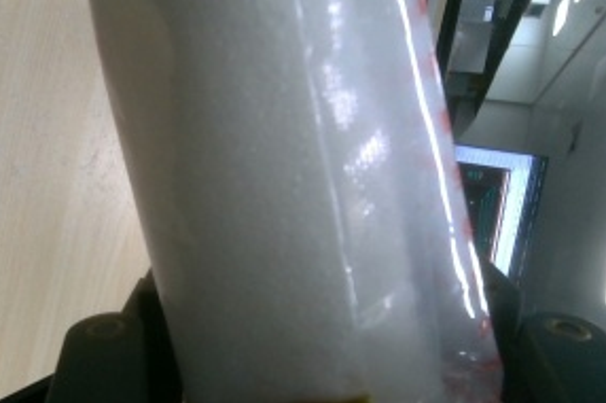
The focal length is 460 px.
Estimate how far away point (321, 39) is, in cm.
6.5
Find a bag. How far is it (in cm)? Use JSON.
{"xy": [293, 196], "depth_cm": 6.7}
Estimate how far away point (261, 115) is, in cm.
6.5
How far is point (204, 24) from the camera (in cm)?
6.2
